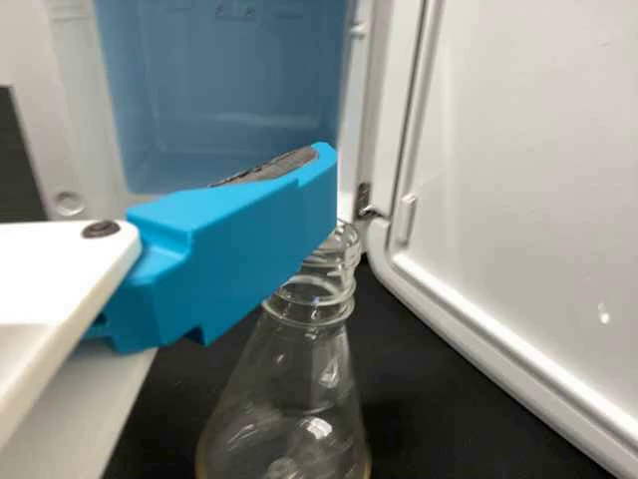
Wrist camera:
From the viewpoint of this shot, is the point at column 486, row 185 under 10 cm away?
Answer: no
